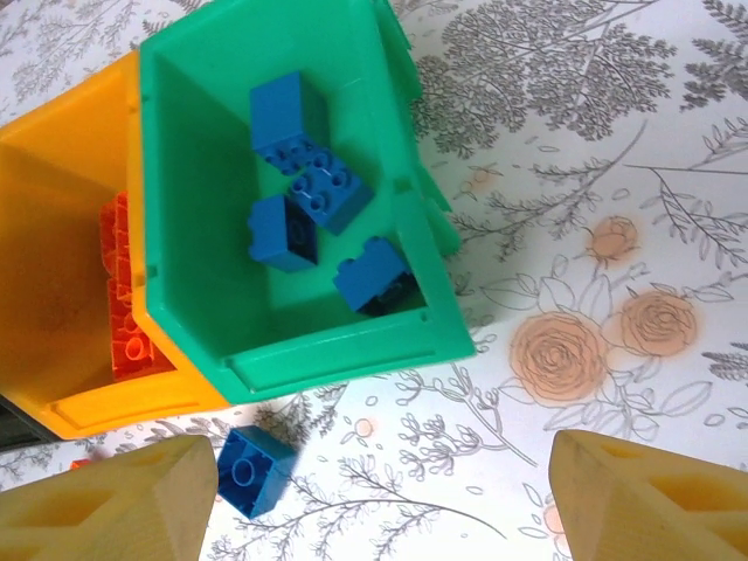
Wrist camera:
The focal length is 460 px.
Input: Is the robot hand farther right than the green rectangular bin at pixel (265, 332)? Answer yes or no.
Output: Yes
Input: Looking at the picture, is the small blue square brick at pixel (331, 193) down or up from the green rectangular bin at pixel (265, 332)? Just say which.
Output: up
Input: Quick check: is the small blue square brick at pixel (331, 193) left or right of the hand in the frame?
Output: left
